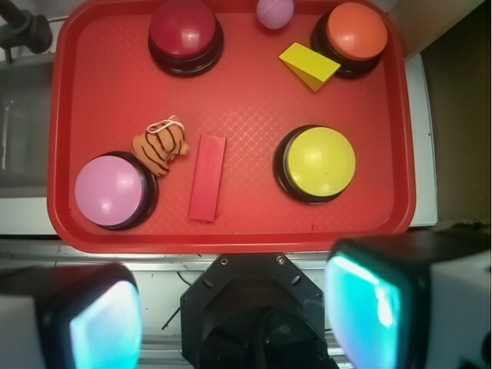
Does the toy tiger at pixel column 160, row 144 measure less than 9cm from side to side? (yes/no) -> Yes.
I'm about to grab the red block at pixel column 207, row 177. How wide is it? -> 2.8cm.
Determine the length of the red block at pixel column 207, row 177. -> 9.5cm.
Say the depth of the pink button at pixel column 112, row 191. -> 25.9cm.
